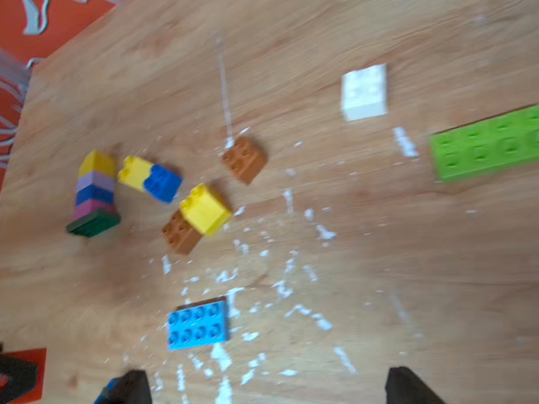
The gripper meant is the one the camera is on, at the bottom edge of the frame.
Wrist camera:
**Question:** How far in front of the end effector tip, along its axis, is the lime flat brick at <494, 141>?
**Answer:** 131mm or so.

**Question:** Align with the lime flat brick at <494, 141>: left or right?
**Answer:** My answer: right.

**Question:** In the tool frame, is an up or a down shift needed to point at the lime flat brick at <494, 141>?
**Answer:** Move the gripper up.

